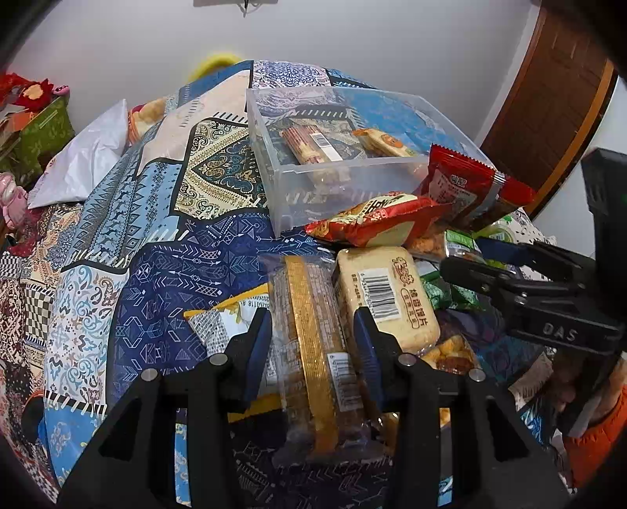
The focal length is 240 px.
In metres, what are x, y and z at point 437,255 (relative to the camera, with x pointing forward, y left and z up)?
(0.165, -0.092, -0.002)

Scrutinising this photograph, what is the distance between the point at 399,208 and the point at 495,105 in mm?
2290

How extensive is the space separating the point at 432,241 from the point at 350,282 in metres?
0.078

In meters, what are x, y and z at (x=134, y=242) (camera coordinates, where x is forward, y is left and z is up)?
(0.198, 0.186, 0.011)

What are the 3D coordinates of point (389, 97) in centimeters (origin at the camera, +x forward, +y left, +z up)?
(27.7, -10.7, 22.0)

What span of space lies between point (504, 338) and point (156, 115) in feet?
2.577

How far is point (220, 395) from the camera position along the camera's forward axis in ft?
0.199

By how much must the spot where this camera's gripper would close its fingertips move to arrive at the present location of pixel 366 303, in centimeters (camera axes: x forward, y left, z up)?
(0.2, -3.0, 0.6)

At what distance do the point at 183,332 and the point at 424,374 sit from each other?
0.457 feet

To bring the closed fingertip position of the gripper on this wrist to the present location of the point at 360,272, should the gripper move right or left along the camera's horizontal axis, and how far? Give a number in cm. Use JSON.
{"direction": "right", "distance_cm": 2.8}

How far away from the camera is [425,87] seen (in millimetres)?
1233

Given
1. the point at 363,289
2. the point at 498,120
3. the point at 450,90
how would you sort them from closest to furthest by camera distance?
the point at 363,289
the point at 450,90
the point at 498,120

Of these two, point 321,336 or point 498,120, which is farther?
point 498,120

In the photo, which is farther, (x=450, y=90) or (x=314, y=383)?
(x=450, y=90)

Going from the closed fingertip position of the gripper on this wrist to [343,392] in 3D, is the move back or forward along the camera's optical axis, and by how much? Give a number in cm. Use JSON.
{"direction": "back", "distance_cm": 3.0}

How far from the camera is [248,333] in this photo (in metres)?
0.094

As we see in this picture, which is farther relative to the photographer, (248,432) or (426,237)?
(426,237)

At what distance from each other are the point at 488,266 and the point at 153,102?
77.3 centimetres

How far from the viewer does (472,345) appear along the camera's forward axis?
0.148 meters

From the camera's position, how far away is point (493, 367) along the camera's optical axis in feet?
0.442

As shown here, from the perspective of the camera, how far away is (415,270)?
5.97 inches

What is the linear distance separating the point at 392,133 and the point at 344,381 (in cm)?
35.4

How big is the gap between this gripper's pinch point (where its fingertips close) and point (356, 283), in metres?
0.031

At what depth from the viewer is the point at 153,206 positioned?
0.695ft

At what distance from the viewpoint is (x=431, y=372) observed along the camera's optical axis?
0.221 feet

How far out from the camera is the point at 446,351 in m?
0.120

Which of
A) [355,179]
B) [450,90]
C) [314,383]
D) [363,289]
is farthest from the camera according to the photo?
[450,90]
